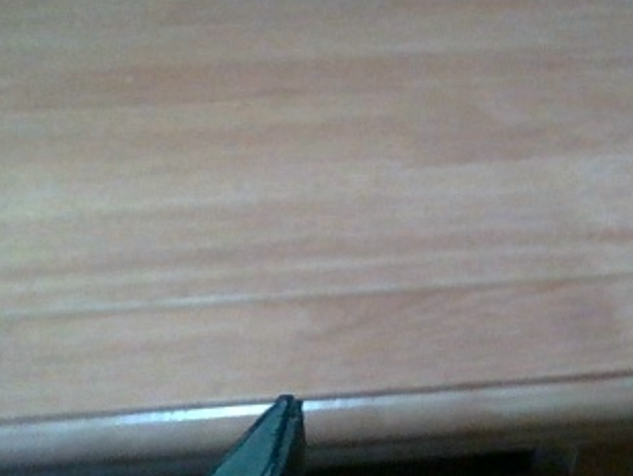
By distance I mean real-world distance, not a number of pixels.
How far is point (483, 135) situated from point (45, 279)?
0.584 ft

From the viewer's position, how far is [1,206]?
0.31m

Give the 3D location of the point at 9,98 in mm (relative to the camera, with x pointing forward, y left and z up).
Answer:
(411, 147, 67)

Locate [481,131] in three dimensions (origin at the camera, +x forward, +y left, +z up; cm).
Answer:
(33.7, -7.0, 4.5)

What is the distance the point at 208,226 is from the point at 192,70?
0.16 metres

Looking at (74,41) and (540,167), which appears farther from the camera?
(74,41)

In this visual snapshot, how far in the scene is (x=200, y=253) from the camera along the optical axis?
272 mm

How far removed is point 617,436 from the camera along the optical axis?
208 mm

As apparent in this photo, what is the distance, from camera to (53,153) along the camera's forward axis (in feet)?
1.15

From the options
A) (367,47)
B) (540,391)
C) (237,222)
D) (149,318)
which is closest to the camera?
(540,391)

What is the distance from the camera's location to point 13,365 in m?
0.23

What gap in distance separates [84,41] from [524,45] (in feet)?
0.81

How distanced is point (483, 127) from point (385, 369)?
160 mm

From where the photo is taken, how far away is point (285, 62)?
1.407 feet

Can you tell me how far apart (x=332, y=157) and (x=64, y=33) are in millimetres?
243

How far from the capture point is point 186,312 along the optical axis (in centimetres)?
24.5

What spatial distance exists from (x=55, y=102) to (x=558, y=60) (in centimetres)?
24.8

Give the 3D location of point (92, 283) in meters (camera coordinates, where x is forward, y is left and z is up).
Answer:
(0.262, 0.069, -0.014)

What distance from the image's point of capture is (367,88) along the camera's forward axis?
1.271ft

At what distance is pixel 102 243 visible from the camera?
28.4 cm

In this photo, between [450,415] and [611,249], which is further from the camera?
[611,249]

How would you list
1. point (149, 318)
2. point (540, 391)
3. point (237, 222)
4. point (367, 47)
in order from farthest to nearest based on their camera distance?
point (367, 47)
point (237, 222)
point (149, 318)
point (540, 391)

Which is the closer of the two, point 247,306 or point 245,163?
point 247,306
